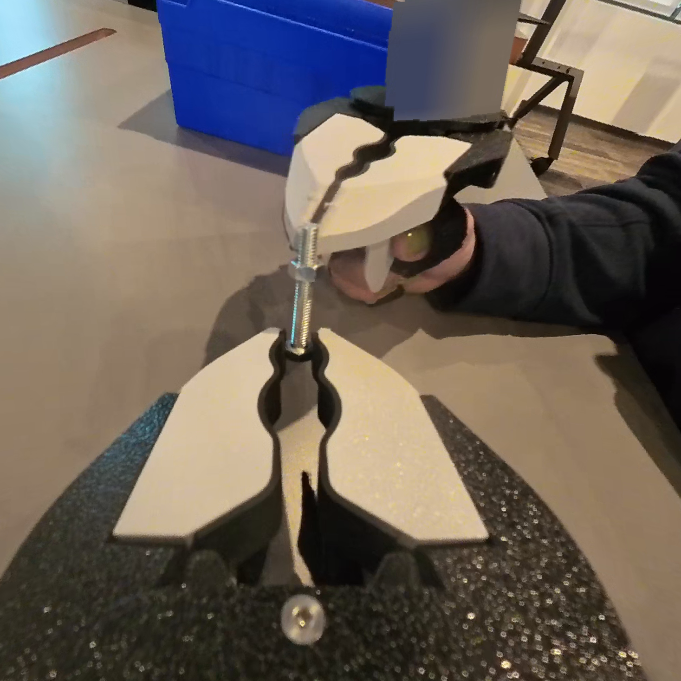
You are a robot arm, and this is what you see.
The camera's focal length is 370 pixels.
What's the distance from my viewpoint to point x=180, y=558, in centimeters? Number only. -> 5.7
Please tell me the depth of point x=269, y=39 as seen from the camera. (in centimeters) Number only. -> 30.5
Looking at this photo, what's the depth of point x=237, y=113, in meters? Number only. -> 0.350
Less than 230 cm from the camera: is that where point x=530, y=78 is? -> No.
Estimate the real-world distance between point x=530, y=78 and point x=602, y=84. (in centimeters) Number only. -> 70.3
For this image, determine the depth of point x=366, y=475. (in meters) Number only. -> 0.074
